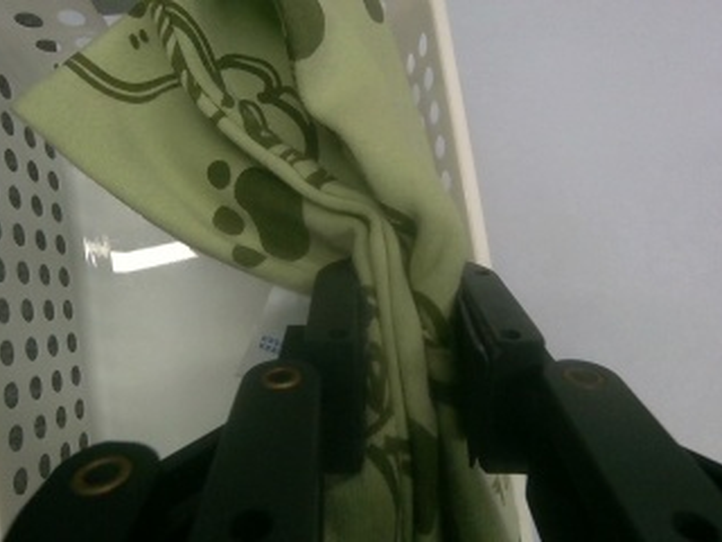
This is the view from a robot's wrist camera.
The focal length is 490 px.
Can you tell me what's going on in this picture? A dark two-jawed gripper is holding a bunched-up green cloth with darker paw-print designs over a pale basket with perforated sides.
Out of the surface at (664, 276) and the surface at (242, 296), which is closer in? The surface at (242, 296)
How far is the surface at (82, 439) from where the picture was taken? About 215 mm
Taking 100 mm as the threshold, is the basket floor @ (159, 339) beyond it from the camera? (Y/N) Y
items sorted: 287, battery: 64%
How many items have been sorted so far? So far, 287 items have been sorted.
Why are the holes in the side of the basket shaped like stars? The holes aren't star-shaped; they are round or oval.
